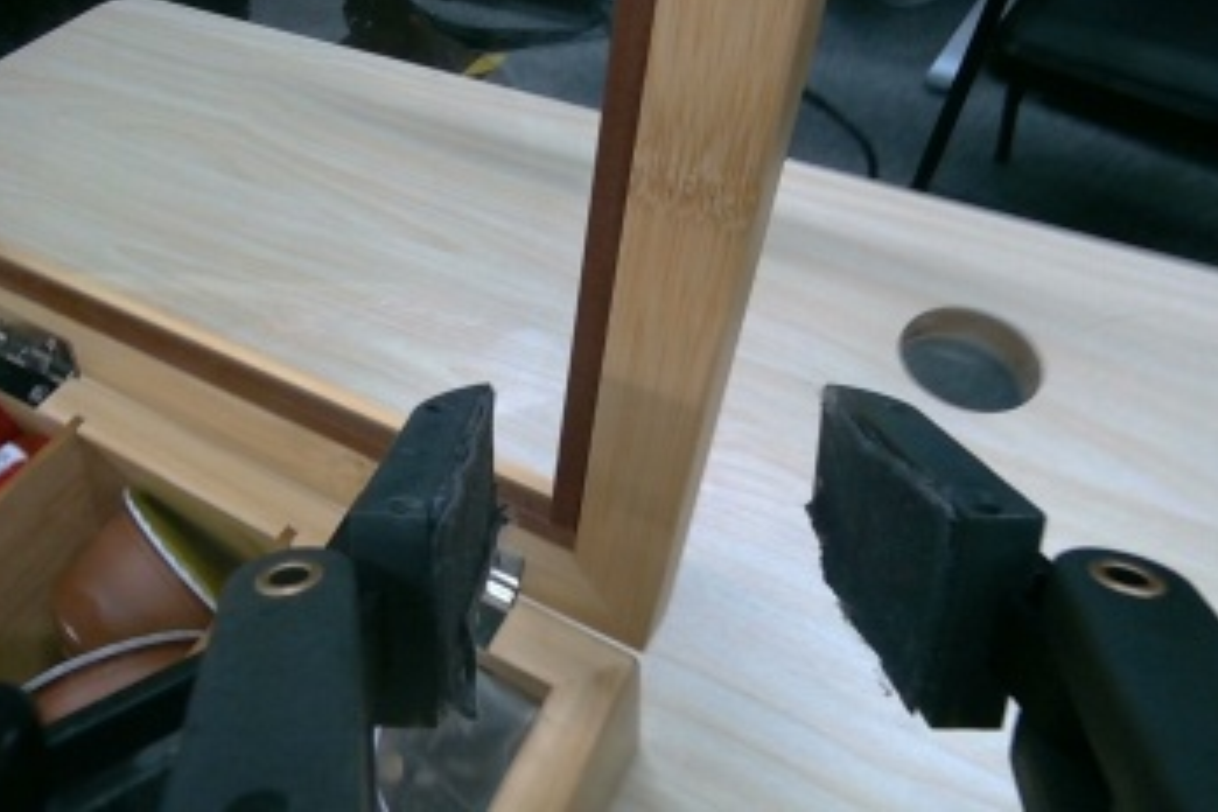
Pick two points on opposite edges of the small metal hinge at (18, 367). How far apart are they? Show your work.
Actual size: about 1.7 cm
Endpoints: (8, 389), (37, 330)
Size in the image = sqrt((37 - 8)^2 + (389 - 330)^2) = 66 px
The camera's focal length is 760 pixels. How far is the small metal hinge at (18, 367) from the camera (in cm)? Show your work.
Depth = focal length * actual size / size in the image = 760 * 1.7 / 66 = 19.6 cm
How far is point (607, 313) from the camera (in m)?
0.117
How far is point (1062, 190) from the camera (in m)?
1.247
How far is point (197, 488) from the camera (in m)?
0.173
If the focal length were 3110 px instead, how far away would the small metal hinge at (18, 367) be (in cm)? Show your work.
Depth = focal length * actual size / size in the image = 3110 * 1.7 / 66 = 80.1 cm
